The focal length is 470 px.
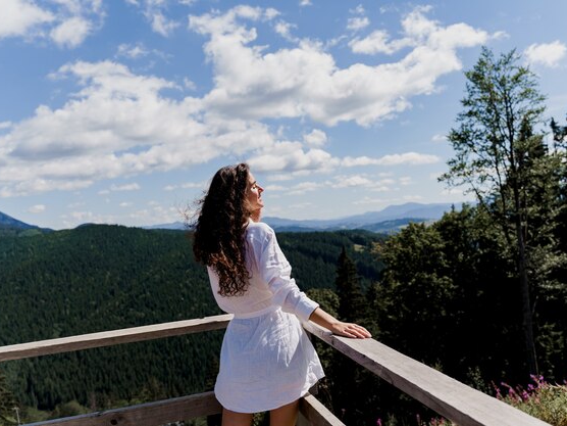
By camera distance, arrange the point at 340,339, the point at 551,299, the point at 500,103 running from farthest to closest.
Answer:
the point at 551,299 > the point at 500,103 > the point at 340,339

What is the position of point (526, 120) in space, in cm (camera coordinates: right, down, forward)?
(833, -317, 1589)

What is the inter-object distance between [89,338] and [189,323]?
60 centimetres

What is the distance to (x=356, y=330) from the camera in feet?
7.25

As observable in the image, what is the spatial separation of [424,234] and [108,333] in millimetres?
21408

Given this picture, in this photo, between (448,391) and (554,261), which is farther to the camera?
(554,261)

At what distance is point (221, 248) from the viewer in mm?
2250

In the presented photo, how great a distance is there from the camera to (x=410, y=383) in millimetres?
1558

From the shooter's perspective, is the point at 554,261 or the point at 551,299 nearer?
the point at 554,261

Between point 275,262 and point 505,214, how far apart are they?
55.2ft

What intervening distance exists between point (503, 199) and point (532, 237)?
213cm

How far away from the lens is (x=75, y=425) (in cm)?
267

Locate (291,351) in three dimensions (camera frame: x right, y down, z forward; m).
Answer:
(0.04, 0.67, 2.27)

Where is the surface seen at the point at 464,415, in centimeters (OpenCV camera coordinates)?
(49, 55, 127)

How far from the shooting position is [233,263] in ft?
7.22

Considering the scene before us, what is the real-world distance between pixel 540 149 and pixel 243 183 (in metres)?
17.5

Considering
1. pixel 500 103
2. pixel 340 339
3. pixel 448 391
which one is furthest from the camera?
pixel 500 103

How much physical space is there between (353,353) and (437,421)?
9.56ft

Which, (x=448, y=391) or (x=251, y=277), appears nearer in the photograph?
(x=448, y=391)

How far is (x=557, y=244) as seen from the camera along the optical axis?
19413 millimetres

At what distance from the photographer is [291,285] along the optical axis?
7.05 feet

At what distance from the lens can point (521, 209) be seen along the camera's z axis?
1614 cm

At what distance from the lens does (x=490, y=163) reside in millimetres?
16516
